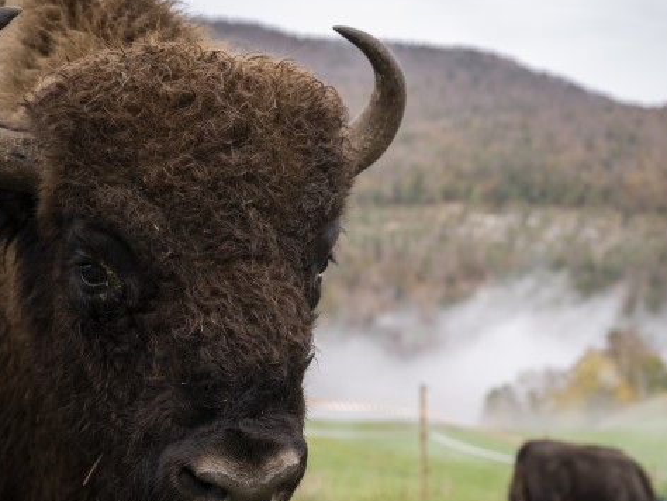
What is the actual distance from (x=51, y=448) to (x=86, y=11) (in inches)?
87.5

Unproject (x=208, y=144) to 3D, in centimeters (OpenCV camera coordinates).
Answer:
(-48, -41, 374)

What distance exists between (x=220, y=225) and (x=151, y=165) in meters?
0.38

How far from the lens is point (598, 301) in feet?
196

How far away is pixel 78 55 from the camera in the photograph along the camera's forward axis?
15.3 ft

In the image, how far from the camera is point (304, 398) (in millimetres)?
3617

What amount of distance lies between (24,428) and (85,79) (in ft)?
5.42

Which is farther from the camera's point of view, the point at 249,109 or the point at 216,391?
the point at 249,109

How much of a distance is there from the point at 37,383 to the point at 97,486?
533 mm

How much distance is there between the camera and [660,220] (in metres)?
73.2

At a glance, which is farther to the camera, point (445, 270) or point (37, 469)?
point (445, 270)

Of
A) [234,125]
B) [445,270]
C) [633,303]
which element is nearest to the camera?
[234,125]

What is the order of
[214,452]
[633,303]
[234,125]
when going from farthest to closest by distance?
[633,303]
[234,125]
[214,452]

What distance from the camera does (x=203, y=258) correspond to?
11.7 ft

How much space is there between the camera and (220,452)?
318cm

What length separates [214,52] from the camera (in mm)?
4182

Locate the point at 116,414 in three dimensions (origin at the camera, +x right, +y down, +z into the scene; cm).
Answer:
(-85, 64, 379)

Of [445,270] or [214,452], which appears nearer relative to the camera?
[214,452]

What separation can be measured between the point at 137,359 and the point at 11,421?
1.17 metres

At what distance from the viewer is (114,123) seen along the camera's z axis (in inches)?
150

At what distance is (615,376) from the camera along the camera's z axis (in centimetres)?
3758

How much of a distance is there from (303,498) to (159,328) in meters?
13.6

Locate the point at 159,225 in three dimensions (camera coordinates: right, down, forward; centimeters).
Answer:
(-65, -9, 362)
